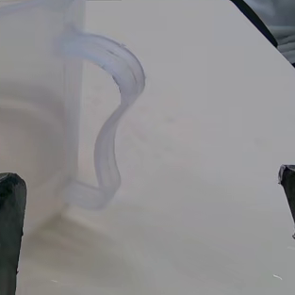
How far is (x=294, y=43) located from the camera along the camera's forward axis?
711mm

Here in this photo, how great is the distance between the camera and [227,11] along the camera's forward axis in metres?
0.357

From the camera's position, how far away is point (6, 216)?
8.0cm

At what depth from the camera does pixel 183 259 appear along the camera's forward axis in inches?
6.15

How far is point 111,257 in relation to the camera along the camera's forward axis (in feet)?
0.508

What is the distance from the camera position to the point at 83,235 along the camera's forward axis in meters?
0.160

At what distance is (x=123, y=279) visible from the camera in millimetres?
148

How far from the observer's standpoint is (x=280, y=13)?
0.725m

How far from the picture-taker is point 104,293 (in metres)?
0.143

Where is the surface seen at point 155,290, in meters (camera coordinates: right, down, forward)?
(0.003, 0.057, 0.146)

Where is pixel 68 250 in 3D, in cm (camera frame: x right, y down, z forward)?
(-3.4, 4.4, 15.4)

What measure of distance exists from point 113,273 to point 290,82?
0.200 metres

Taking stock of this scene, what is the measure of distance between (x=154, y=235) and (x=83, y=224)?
32 mm

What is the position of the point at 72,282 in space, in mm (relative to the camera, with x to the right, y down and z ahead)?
(-30, 54, 144)
